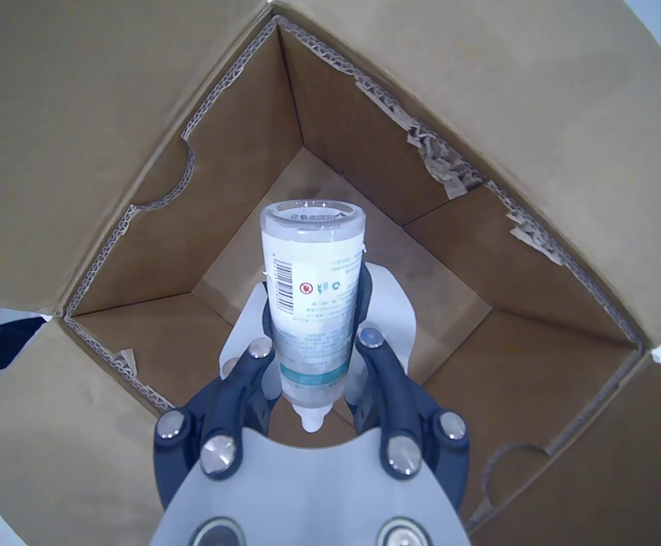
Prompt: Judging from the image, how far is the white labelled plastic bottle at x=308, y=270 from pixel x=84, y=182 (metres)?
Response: Looks like 0.127m.

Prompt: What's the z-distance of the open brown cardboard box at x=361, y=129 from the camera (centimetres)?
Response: The open brown cardboard box at x=361, y=129 sits about 16.6cm away.

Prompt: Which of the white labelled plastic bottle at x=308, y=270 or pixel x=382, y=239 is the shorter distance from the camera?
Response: The white labelled plastic bottle at x=308, y=270 is nearer.

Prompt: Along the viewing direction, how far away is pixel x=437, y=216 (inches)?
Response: Roughly 7.7in.

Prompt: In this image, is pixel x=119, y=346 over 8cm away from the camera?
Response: yep

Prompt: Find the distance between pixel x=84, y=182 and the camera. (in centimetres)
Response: 11.8cm.

